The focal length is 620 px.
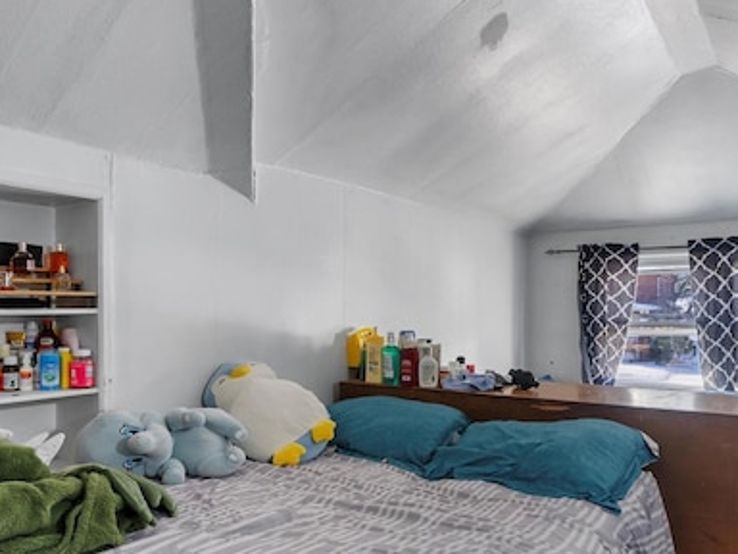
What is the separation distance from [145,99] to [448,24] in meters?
1.06

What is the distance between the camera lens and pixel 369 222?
3262 mm

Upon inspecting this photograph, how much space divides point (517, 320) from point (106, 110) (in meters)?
3.55

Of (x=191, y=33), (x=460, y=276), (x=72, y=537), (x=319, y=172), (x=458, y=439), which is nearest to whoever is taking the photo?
(x=72, y=537)

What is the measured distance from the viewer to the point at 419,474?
2144mm

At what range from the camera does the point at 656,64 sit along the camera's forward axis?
2913 mm

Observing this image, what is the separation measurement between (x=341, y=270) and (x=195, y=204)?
0.88 m

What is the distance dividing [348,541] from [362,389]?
4.55 feet

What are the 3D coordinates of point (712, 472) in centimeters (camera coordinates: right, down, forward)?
(116, 66, 215)

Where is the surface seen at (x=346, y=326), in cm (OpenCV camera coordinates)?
(-11, 24, 310)

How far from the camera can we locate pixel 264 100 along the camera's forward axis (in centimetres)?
225

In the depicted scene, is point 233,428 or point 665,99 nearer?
point 233,428

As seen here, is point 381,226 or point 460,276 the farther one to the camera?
point 460,276

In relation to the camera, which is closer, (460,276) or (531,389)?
(531,389)

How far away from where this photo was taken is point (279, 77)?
2.15 m

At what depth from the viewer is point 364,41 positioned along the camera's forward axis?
6.97 ft

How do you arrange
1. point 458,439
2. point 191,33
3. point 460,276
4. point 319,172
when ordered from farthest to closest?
point 460,276, point 319,172, point 458,439, point 191,33

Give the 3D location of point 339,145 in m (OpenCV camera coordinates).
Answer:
(-0.13, -0.57, 2.72)

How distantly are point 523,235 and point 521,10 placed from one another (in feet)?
9.25

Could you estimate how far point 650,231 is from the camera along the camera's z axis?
14.9 ft

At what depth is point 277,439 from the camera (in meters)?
2.25

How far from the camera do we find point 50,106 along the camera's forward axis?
1862 mm

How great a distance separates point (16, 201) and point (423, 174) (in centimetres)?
189
